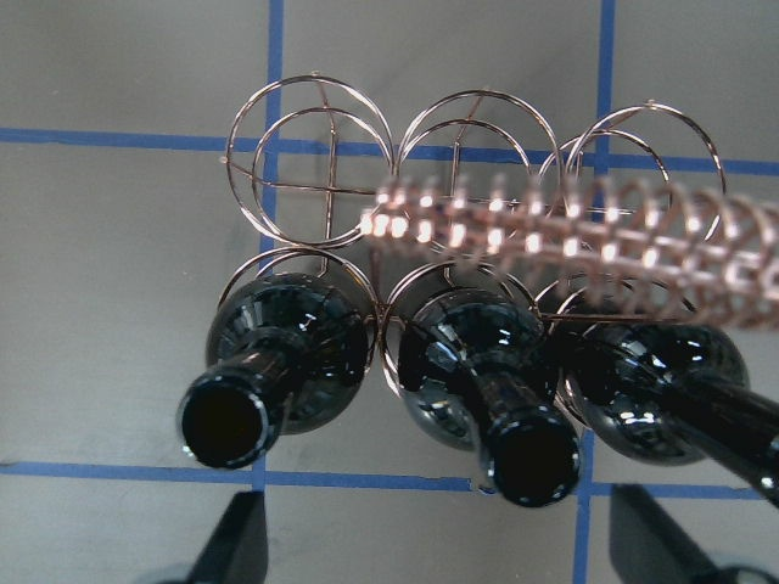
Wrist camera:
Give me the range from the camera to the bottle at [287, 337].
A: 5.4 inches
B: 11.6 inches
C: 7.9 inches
C
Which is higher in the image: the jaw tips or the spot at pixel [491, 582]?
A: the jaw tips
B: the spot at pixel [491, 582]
A
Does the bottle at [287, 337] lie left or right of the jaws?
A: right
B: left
B
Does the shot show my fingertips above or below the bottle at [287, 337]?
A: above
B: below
B
